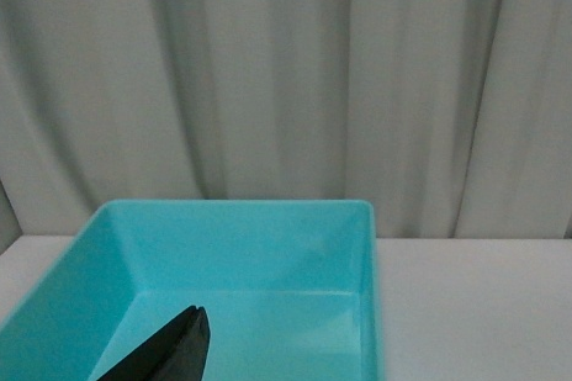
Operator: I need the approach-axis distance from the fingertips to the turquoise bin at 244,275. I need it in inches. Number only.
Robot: 12.1
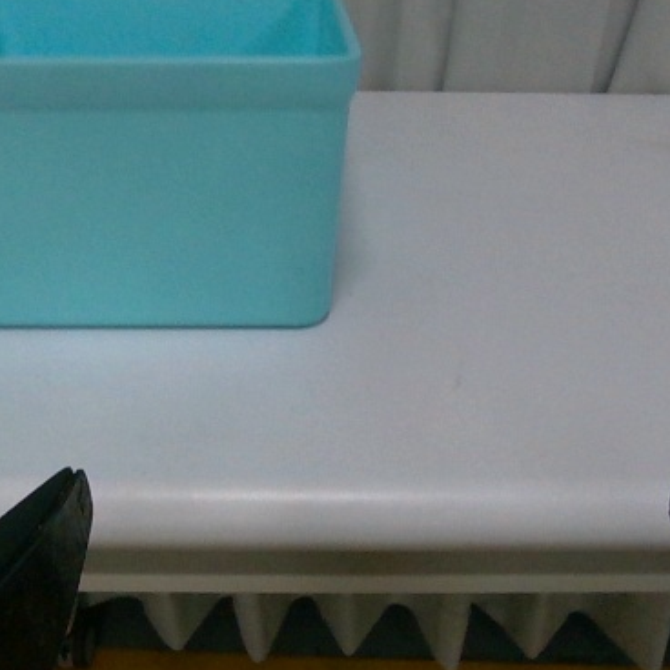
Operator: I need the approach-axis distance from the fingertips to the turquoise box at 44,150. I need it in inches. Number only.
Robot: 7.3
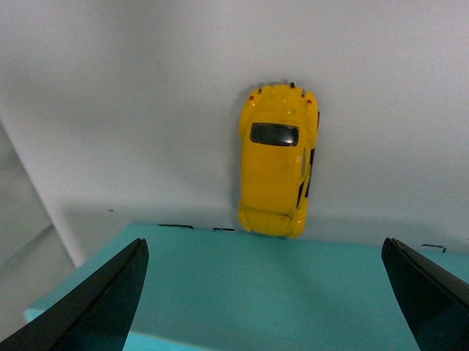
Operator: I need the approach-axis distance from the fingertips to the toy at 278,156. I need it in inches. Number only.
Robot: 2.6
